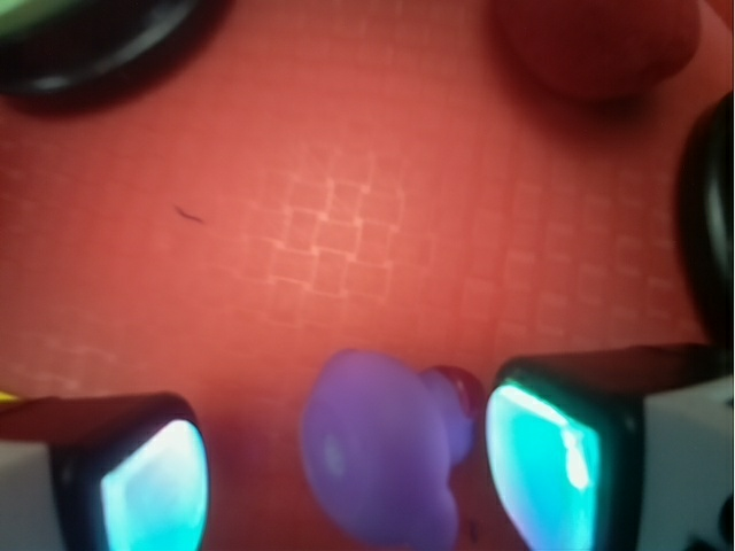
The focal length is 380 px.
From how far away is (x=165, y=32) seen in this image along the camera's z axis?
8.8 centimetres

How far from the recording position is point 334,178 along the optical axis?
88mm

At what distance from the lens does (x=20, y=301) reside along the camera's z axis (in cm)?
8.6

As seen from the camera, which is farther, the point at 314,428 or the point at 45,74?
the point at 45,74

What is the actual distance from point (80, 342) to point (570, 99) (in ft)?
0.430

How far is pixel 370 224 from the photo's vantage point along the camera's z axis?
86mm

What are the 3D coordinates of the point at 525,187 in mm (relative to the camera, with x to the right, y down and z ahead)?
(41, -22, 86)

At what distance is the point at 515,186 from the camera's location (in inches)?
3.40

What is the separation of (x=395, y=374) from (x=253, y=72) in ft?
0.273

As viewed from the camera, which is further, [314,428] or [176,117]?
[176,117]

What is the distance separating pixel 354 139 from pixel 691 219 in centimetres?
8.1

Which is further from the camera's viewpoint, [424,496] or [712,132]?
[712,132]

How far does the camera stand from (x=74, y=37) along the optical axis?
0.261ft

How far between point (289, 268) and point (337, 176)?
0.024m

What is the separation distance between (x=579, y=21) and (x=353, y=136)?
0.167 feet

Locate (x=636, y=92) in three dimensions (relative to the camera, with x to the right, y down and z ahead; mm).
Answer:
(60, -39, 73)

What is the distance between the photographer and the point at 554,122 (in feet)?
0.293

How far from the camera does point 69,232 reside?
0.291ft

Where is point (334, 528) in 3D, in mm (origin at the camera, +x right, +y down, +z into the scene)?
(-3, 50, 75)

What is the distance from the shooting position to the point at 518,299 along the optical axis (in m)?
0.082

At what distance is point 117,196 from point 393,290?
7.0 centimetres
